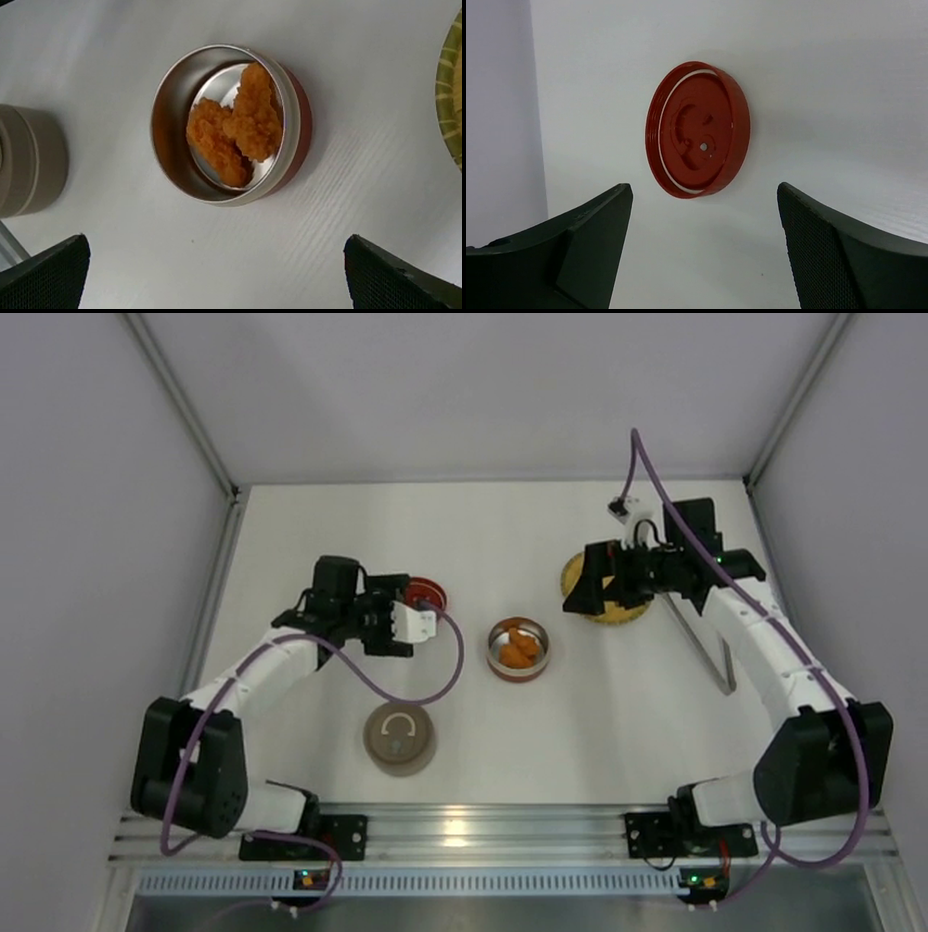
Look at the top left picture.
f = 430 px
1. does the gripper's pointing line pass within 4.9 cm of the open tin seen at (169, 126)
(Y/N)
N
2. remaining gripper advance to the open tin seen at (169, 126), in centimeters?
17 cm
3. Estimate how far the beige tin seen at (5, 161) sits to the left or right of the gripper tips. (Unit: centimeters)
Left 20 cm
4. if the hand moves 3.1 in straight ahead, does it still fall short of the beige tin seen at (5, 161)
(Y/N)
Y
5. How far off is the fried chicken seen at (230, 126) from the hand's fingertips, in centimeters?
16 cm
